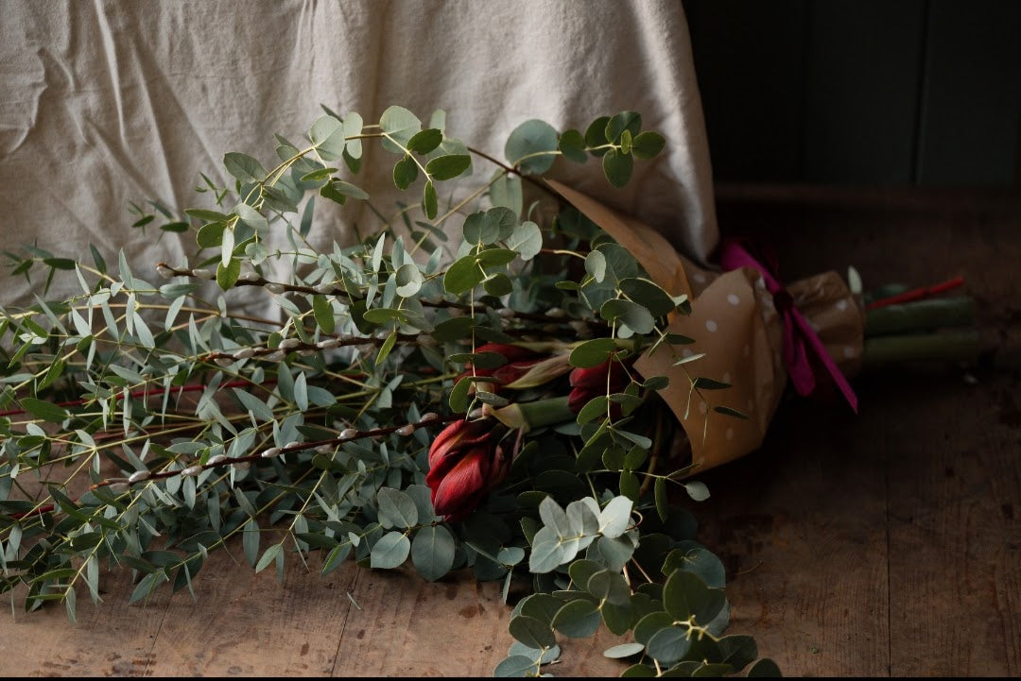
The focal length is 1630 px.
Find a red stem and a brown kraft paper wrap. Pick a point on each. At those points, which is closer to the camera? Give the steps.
Red stem: at (916, 294), depth ≈ 151.7 cm
Brown kraft paper wrap: at (727, 336), depth ≈ 134.5 cm
Comparison: 134.5 < 151.7
Closer: brown kraft paper wrap
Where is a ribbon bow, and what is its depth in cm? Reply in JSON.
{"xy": [791, 331], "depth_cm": 141.0}
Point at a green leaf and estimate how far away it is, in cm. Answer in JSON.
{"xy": [691, 598], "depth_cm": 110.8}
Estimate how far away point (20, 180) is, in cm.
142.3
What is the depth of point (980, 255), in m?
1.637
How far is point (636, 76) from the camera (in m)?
1.428
